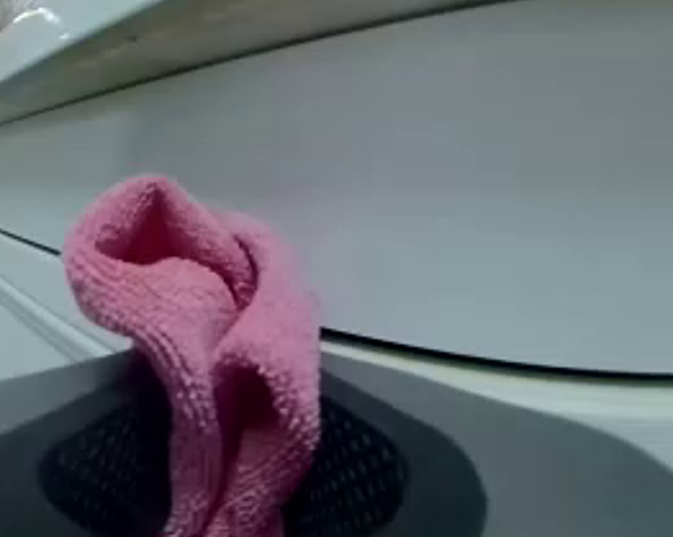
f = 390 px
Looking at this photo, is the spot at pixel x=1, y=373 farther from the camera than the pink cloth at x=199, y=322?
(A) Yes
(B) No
A

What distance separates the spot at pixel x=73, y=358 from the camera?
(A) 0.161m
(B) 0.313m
A

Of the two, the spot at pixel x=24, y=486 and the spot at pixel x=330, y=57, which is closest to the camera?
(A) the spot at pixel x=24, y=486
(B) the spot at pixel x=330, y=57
A

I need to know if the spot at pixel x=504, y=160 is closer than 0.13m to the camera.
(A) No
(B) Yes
B

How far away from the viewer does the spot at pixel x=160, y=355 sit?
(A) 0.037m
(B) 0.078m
B

